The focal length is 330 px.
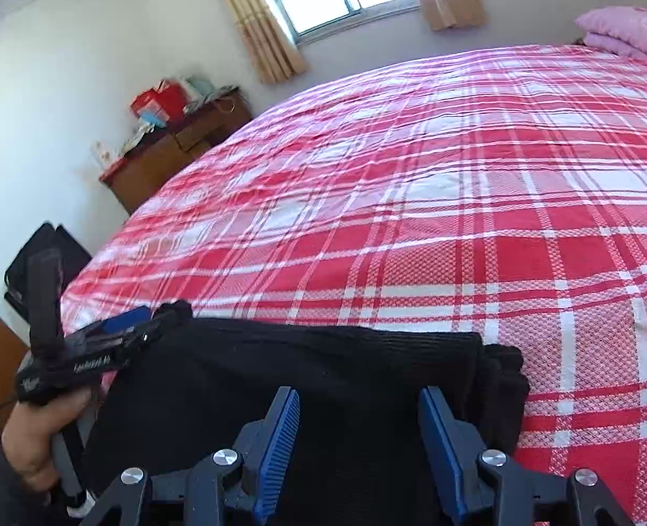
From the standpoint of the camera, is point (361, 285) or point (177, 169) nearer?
point (361, 285)

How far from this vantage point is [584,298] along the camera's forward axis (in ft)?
0.397

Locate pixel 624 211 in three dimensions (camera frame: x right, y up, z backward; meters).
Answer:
(0.198, 0.045, -0.147)

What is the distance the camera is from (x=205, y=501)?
0.182 ft

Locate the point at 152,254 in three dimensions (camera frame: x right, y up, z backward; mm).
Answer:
(-266, 20, -458)

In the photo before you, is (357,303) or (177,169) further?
(177,169)

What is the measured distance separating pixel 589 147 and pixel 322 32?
7.719 feet

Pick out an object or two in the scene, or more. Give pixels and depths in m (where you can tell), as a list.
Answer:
- black pants (332,368)
- brown cabinet (178,156): 1.952 m
- dark bag (20,265)

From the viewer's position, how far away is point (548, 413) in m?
0.098

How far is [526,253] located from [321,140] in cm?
42.7

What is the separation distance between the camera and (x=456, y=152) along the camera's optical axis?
0.304 metres

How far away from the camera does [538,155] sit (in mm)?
245

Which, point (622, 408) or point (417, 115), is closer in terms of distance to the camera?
point (622, 408)

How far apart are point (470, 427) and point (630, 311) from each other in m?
0.103

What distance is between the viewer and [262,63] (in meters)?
2.109

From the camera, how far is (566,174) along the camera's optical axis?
0.209 meters

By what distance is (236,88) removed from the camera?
7.817 feet

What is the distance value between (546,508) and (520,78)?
702mm
